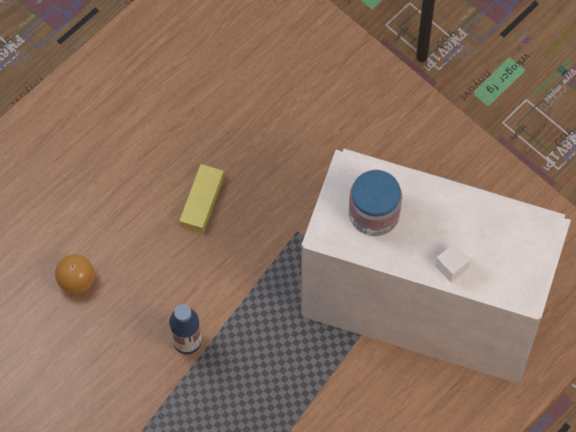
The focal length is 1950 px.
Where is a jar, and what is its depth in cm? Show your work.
Location: (375, 202)
Endpoints: (373, 235), (377, 170)
Size in the image = √((377 - 373)² + (235 - 170)²) = 65 px
Physical size ≈ 11.5 cm
Distance from the camera = focal length · physical size / size in the image = 1950 · 11.5 / 65 = 345.0 cm
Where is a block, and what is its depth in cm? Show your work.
Location: (202, 199)
Endpoints: (190, 228), (213, 168)
Size in the image = √((213 - 190)² + (228 - 168)²) = 64 px
Physical size ≈ 12.9 cm
Distance from the camera = focal length · physical size / size in the image = 1950 · 12.9 / 64 = 393.0 cm
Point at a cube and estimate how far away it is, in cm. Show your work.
Location: (453, 263)
Endpoints: (442, 252), (462, 273)
Size in the image = √((462 - 442)² + (273 - 252)²) = 29 px
Physical size ≈ 4.9 cm
Distance from the camera = focal length · physical size / size in the image = 1950 · 4.9 / 29 = 329.5 cm
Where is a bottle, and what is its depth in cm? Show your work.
Location: (185, 329)
Endpoints: (171, 331), (199, 327)
Size in the image = √((199 - 171)² + (331 - 327)²) = 28 px
Physical size ≈ 5.1 cm
Distance from the camera = focal length · physical size / size in the image = 1950 · 5.1 / 28 = 355.2 cm
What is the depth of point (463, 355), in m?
3.578
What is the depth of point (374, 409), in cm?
359.9
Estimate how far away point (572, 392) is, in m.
4.327
